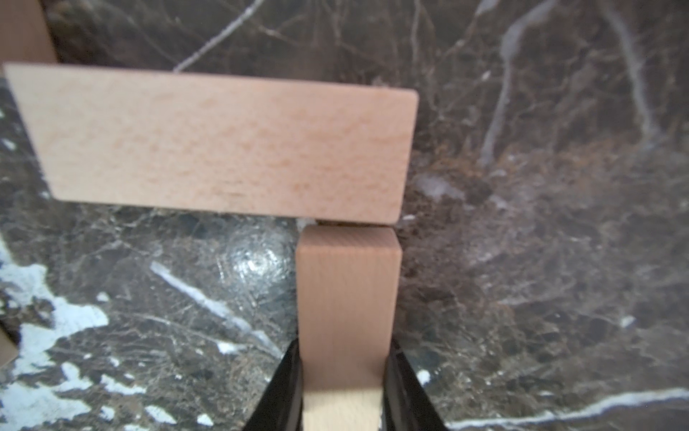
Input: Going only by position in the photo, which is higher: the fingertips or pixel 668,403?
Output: The fingertips
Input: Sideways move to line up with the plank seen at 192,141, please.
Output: Left: 36 millimetres
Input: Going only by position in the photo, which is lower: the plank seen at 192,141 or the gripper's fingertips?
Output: The gripper's fingertips
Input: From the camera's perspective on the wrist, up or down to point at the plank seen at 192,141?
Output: Up
